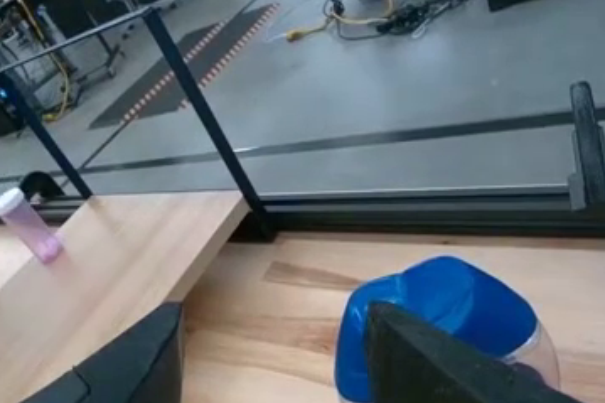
1. State the lateral offset of the blue bottle at (445,290) with respect to the gripper tips.
6 cm right
2. For the next grasp on the small pink bottle at (10,206), shift left or shift right?
left
3. How far forward until the jaws are level with the small pink bottle at (10,206)?
31 cm
